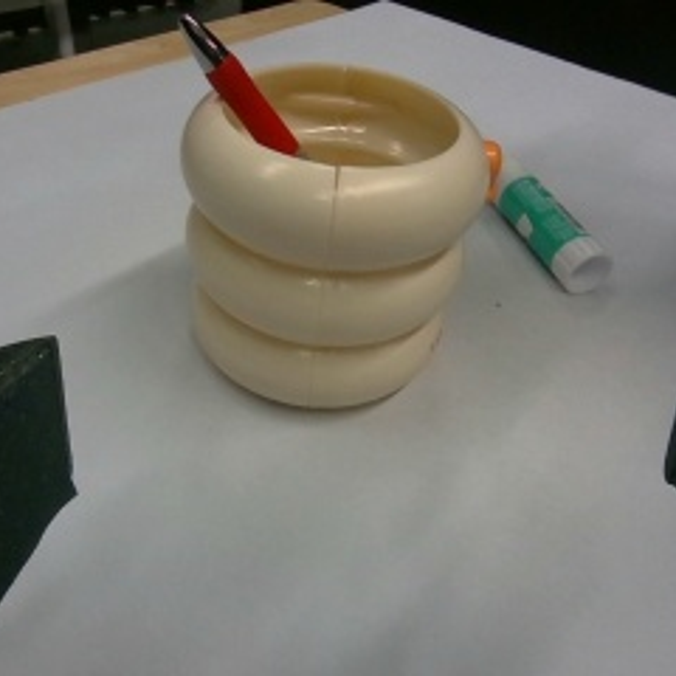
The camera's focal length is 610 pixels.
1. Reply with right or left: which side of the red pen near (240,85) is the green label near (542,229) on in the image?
right
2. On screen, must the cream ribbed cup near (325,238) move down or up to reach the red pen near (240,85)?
up
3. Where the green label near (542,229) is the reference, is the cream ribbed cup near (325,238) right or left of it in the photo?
left
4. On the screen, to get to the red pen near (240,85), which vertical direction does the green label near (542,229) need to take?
up
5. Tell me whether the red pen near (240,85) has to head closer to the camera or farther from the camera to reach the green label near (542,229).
farther
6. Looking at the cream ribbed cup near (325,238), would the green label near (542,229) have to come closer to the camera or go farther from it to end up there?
closer
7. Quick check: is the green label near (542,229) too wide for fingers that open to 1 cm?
yep
